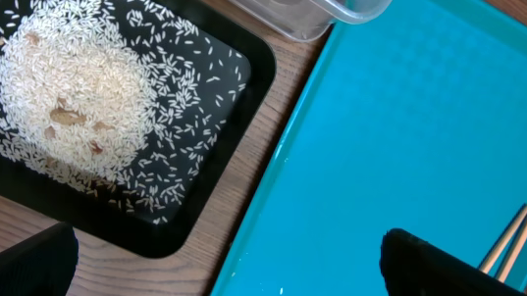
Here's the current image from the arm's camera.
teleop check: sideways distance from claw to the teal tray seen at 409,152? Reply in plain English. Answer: 17.0 centimeters to the right, more or less.
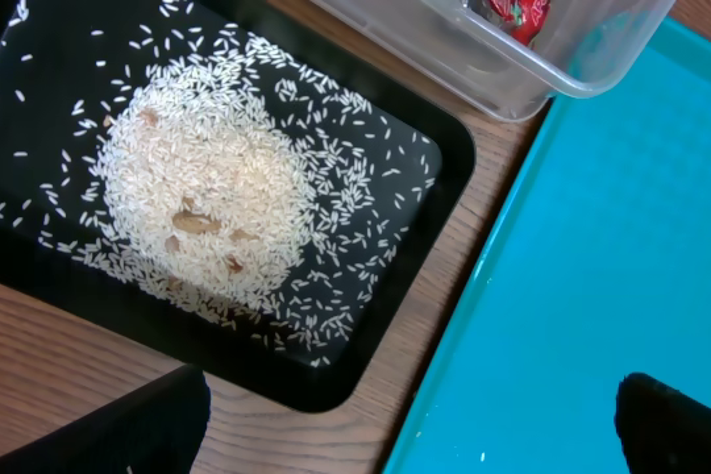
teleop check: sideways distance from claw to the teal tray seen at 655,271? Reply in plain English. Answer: 17.0 centimeters to the right, more or less.
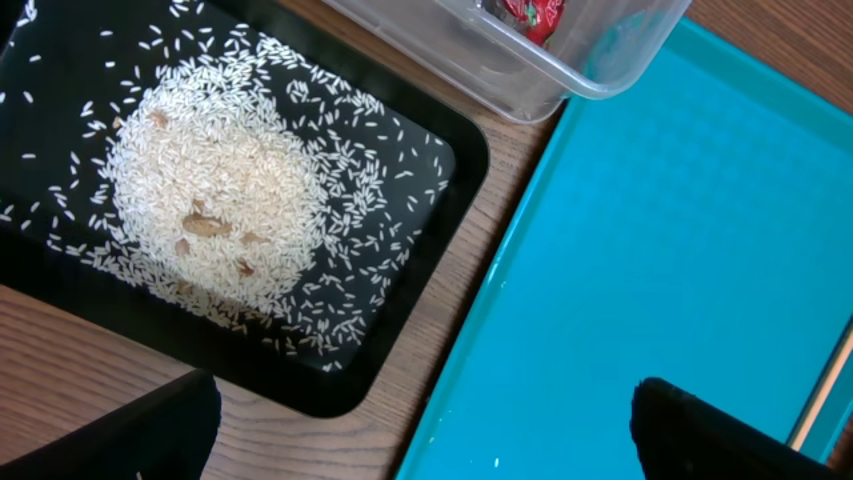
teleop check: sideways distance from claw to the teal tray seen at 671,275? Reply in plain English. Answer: 17.0 centimeters to the right, more or less.
